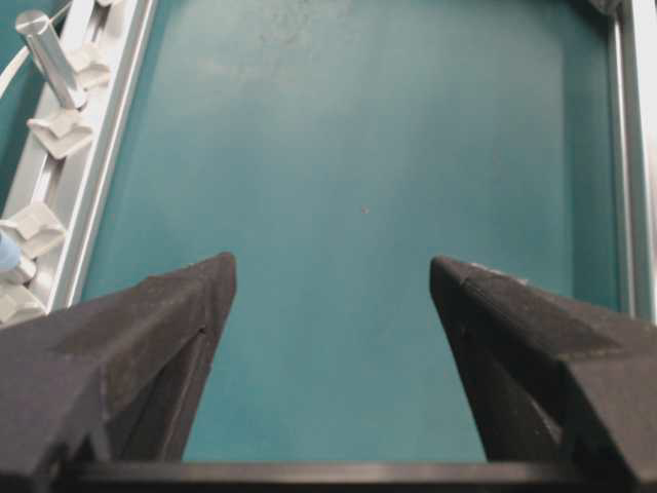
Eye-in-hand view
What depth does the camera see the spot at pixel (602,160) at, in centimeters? Roughly 32.1 centimeters
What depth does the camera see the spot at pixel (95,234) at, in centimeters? Roughly 28.8 centimeters
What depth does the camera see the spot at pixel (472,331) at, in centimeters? Roughly 13.4 centimeters
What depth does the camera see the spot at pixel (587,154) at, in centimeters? Roughly 32.2 centimeters
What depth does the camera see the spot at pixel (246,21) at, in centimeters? Roughly 33.7 centimeters
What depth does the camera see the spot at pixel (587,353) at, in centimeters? Roughly 9.2 centimeters
